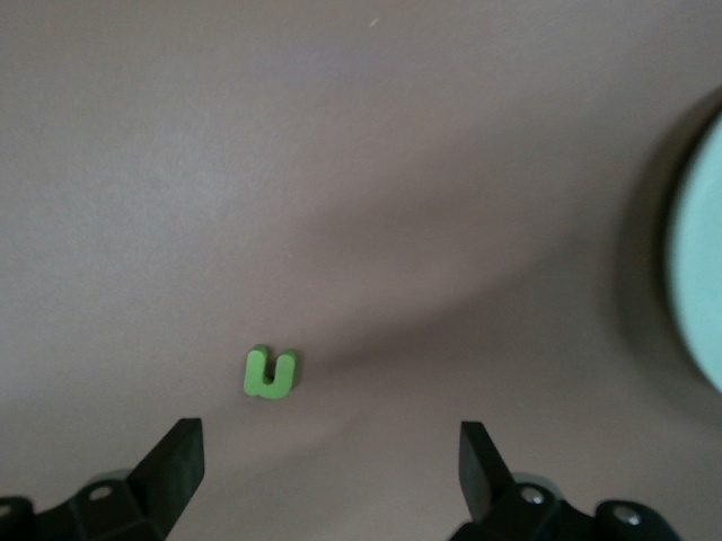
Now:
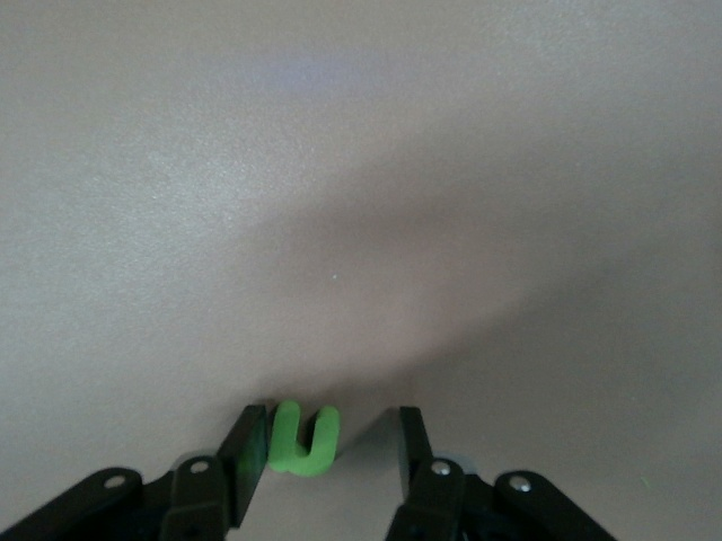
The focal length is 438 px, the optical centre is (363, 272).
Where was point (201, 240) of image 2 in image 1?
[193, 230]
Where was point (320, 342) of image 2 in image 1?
[279, 301]
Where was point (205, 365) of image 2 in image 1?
[198, 319]
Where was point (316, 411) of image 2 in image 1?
[279, 354]
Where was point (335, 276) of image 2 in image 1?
[288, 255]
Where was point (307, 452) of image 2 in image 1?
[271, 381]
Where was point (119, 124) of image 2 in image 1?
[132, 148]
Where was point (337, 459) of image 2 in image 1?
[295, 387]
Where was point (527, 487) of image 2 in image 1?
on the gripper
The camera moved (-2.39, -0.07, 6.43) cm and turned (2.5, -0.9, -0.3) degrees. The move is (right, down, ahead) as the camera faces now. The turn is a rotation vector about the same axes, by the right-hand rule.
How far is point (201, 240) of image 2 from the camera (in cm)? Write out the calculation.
In image 1: (193, 230)
Lens distortion: small
Corrected for the turn = (193, 230) rotated by (-2.5, 0.9, 0.3) degrees = (202, 249)
Shift in y = 249 - 240 = 9 px, too small to triangulate
Depth by eye ≈ 15.0 cm
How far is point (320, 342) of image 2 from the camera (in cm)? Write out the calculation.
In image 1: (279, 301)
Lens distortion: small
Corrected for the turn = (279, 301) rotated by (-2.5, 0.9, 0.3) degrees = (286, 320)
Shift in x = 286 - 320 = -34 px
Pixels from centre = 286 - 363 = -77 px
Depth = (focal length * move right - pixels from centre * move ahead) / shift = (438 * (-2.39) - (-77) * 6.43) / (-34) = (-1046.82 - (-495.11)) / (-34) = -551.71 / (-34) = 16.2 cm
